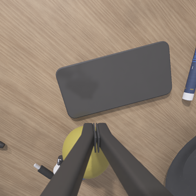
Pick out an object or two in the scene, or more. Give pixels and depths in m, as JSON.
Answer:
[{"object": "plug", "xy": [44, 171], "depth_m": 0.213}, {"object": "phone", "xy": [116, 79], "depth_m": 0.190}]

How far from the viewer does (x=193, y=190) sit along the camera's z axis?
0.27 meters

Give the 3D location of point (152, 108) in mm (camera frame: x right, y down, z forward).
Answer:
(85, 16, 219)

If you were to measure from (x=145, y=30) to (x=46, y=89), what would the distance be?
6.11 inches

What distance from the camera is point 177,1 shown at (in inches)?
7.16

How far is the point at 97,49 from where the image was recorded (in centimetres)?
18.3

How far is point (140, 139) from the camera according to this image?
23.2 cm

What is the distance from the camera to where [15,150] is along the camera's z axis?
20.6 centimetres

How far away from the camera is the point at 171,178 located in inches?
9.46

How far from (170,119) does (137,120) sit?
5.5 centimetres

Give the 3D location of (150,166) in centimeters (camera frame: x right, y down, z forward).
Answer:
(9.3, 12.2, 25.1)

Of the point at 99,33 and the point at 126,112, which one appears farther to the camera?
the point at 126,112

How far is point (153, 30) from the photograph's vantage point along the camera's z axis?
18.7 centimetres

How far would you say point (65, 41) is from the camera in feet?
0.57

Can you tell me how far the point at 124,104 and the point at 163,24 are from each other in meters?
0.12

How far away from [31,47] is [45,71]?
0.114ft
